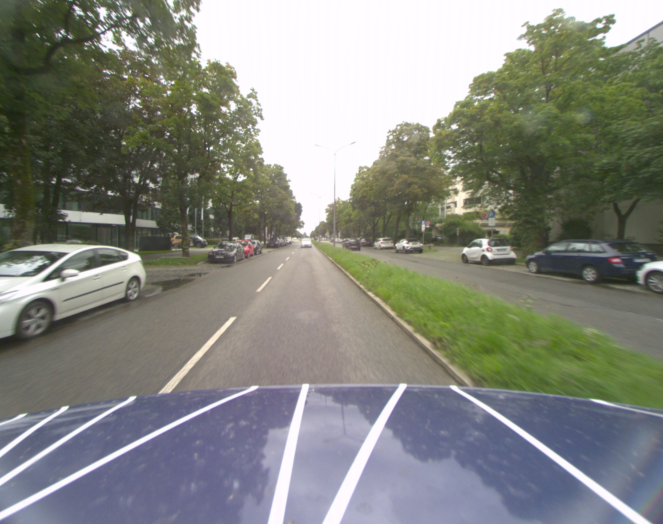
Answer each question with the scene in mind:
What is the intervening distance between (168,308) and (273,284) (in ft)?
13.0

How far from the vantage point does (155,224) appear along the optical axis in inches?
1775

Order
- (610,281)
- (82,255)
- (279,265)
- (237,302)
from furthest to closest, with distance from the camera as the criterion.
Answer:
(279,265)
(610,281)
(237,302)
(82,255)

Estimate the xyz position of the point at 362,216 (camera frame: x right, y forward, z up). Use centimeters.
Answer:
(592, 5862, 939)

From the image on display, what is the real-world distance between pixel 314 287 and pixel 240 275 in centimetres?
513

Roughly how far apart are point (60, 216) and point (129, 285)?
11665 mm

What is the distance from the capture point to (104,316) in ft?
20.7

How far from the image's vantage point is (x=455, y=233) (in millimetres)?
41153

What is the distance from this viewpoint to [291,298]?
8.00 metres

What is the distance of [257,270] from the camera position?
49.0 feet

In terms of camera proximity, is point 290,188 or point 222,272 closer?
point 222,272

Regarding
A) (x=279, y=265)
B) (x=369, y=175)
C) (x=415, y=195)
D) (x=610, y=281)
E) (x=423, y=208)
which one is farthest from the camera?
(x=423, y=208)

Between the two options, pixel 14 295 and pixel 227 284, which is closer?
pixel 14 295

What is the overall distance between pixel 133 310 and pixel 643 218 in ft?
99.9

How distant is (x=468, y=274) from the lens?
45.2 feet

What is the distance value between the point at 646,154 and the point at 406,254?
744 inches

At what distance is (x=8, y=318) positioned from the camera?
4.04m

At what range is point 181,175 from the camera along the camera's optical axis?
1693 centimetres

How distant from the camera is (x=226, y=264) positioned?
17.9 meters

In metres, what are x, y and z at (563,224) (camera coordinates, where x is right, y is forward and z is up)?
(19.19, 25.84, 3.21)

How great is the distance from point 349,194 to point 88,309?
4843 cm

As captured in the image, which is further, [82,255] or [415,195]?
[415,195]

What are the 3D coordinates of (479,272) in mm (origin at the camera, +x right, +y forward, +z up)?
(6942, 14482, -438)
